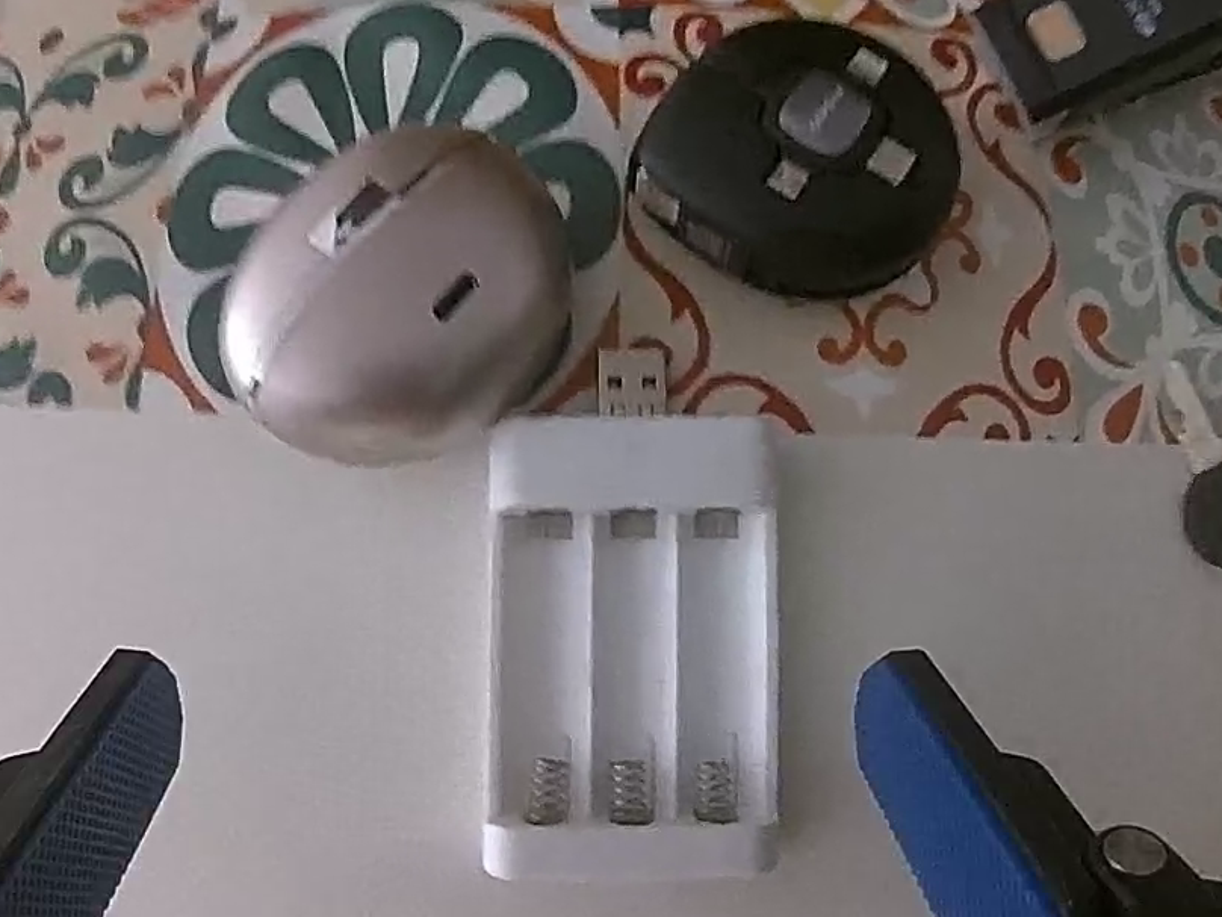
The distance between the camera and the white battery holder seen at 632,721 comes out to 14.4 cm.
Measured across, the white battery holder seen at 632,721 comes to 4.6 cm.
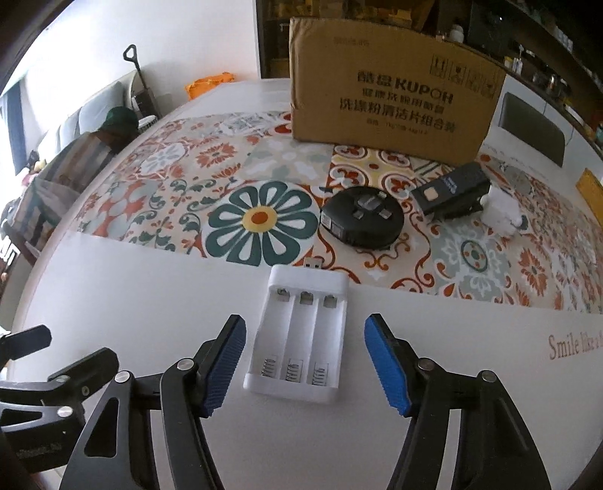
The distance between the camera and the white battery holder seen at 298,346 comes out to 11.8 cm.
